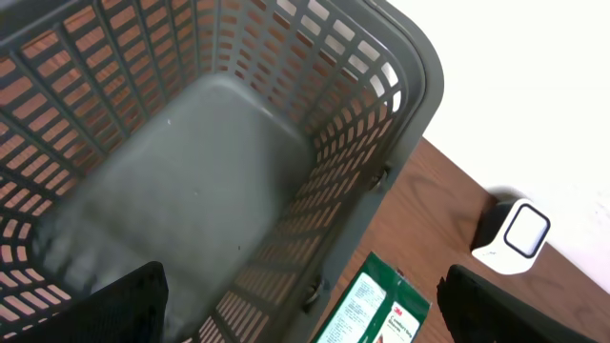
What distance is point x=439, y=99 from the camera at? A rough figure will do. Tell me briefly.
The z-distance from the camera to point x=439, y=99 is 0.27 metres.
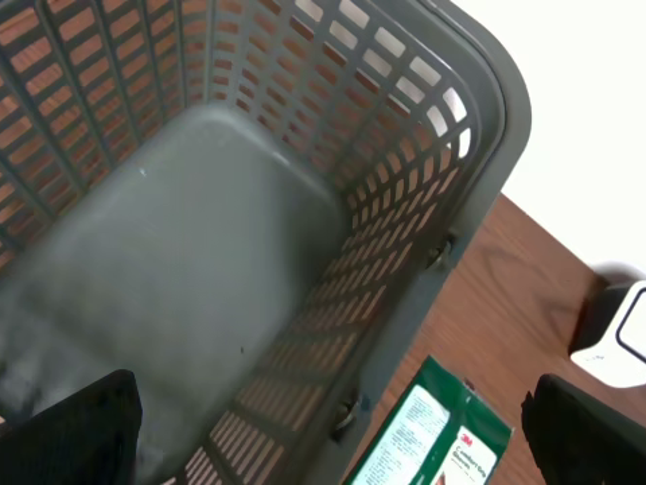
What distance is point x=80, y=182 from the camera at? A rough figure will do. Tell me briefly.
The z-distance from the camera to point x=80, y=182 is 0.42 metres.
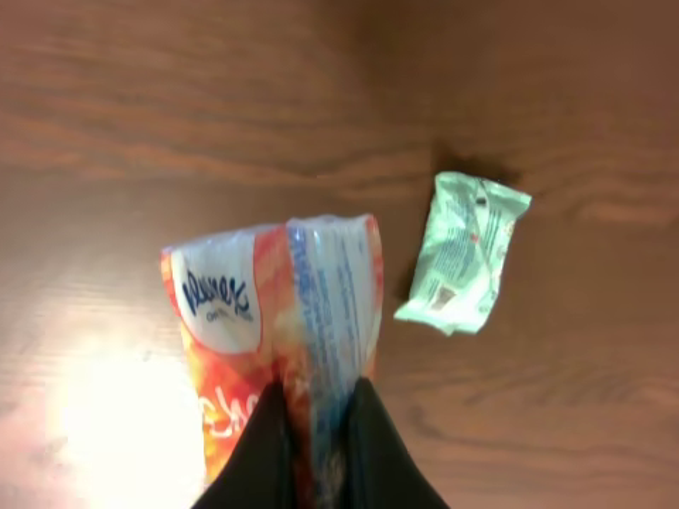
What distance is point x=419, y=378 from the camera at? A rough figure will do. Tell me briefly.
The z-distance from the camera to point x=419, y=378 is 0.41 metres.
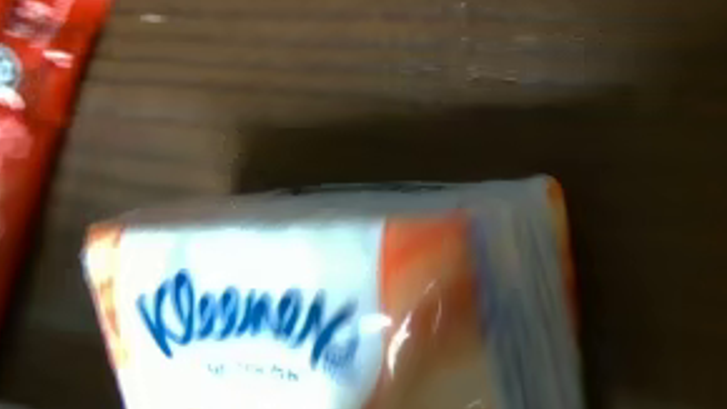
What distance is point x=146, y=38 from the camera at? A rough figure will do. Tell me briefly.
The z-distance from the camera to point x=146, y=38 is 0.13 metres.
